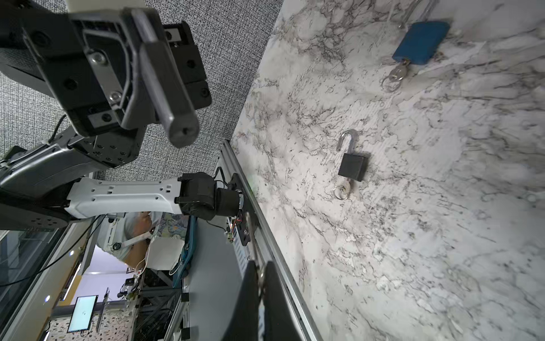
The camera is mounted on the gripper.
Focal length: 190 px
Say the depth of the spot at pixel [308, 265].
About 271 mm.
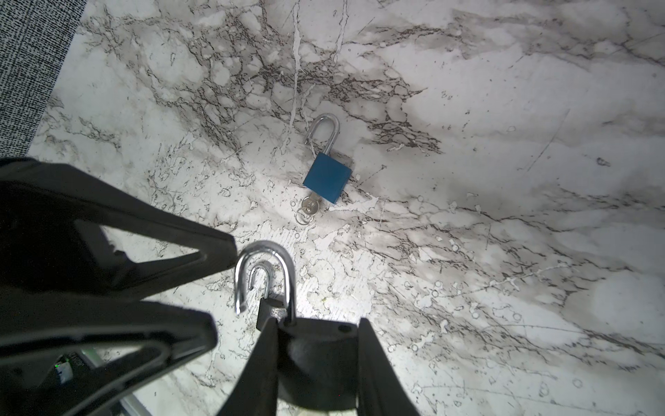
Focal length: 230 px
Say the depth of the spot at pixel [262, 49].
About 265 mm.
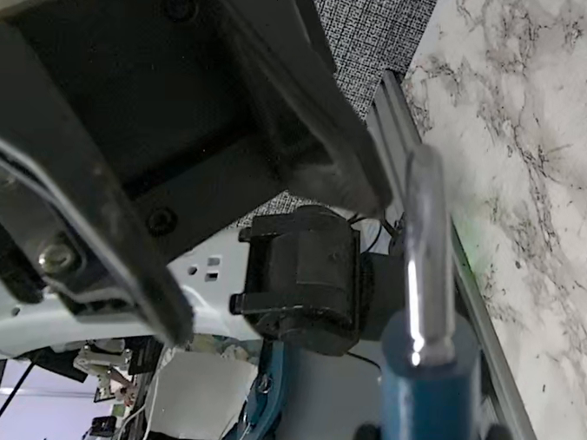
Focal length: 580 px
Say the depth of the spot at pixel [127, 85].
About 156 mm.
